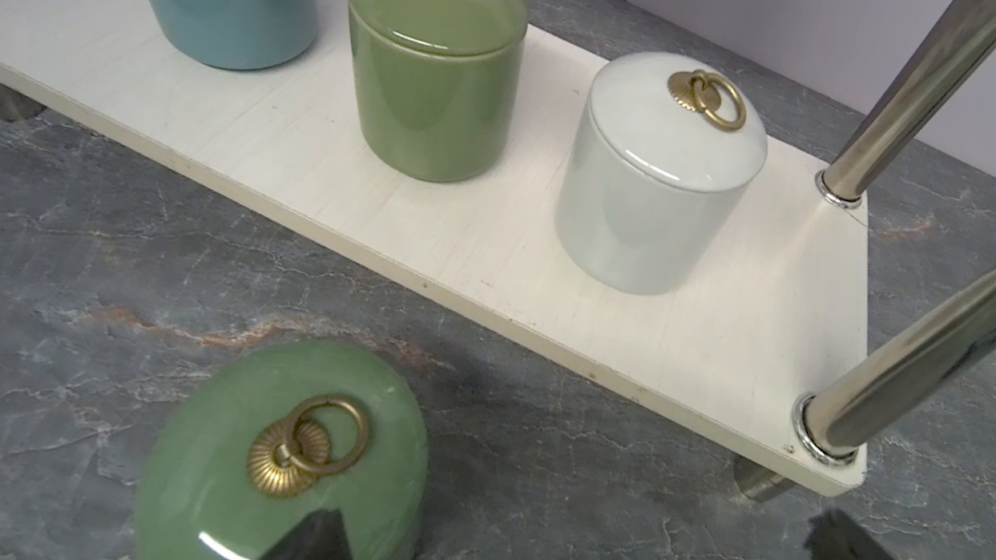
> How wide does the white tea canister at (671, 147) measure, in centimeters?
6.8 cm
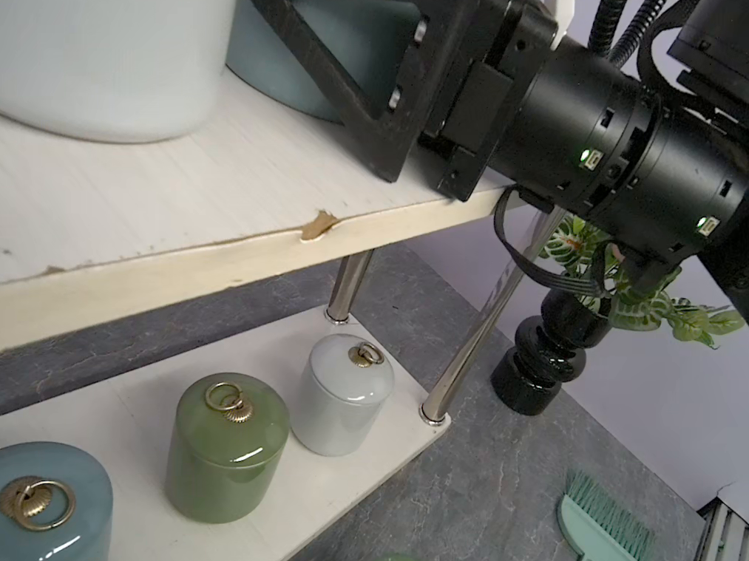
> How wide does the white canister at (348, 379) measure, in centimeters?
6.7 cm
